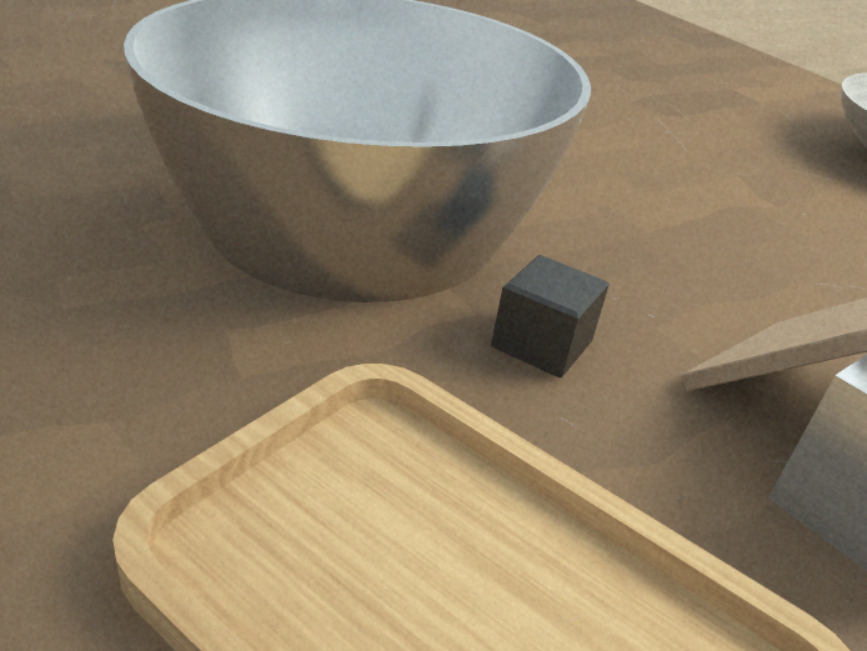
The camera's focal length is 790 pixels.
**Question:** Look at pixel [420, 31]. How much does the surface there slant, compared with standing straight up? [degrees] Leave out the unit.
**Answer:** 12

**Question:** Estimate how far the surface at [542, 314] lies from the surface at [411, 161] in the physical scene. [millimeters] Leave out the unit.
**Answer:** 61

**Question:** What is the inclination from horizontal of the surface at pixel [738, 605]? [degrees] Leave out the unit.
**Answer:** 89

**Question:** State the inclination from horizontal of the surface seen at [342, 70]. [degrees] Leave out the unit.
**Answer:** 72

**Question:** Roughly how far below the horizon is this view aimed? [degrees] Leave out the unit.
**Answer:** 35

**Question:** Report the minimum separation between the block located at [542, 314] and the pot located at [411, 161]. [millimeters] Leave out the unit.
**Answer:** 15

